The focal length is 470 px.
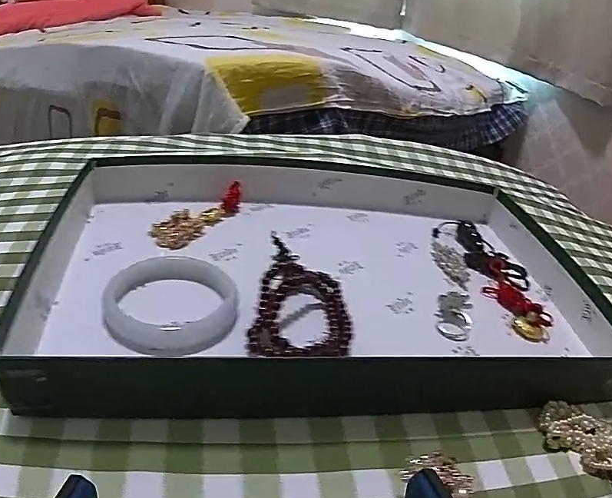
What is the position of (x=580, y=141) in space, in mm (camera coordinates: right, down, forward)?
(1032, -461, 1539)

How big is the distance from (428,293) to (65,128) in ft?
2.57

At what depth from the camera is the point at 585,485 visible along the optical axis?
0.574 feet

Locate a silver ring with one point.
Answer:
(454, 314)

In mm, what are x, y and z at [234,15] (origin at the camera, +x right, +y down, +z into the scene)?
(-305, -1155, 2084)

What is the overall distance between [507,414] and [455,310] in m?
0.08

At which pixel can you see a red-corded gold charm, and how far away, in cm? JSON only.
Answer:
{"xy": [523, 312], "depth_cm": 27.7}

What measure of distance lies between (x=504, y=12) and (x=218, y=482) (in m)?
1.81

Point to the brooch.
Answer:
(439, 466)

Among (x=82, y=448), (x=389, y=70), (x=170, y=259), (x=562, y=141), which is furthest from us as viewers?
(x=562, y=141)

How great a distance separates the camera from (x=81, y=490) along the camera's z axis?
8.9 centimetres

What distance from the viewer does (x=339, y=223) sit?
1.134ft

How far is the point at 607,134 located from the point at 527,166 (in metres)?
0.36

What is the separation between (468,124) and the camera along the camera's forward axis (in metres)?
1.28

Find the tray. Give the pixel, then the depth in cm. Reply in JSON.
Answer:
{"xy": [309, 389], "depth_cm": 17.7}

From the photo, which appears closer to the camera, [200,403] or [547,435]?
[200,403]

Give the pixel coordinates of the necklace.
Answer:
[580, 435]

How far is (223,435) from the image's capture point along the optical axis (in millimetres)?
173

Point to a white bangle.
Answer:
(169, 314)

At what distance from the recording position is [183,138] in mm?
503

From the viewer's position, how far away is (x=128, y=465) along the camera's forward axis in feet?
0.50

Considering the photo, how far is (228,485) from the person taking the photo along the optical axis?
15.3 centimetres

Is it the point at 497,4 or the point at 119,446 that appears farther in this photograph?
the point at 497,4
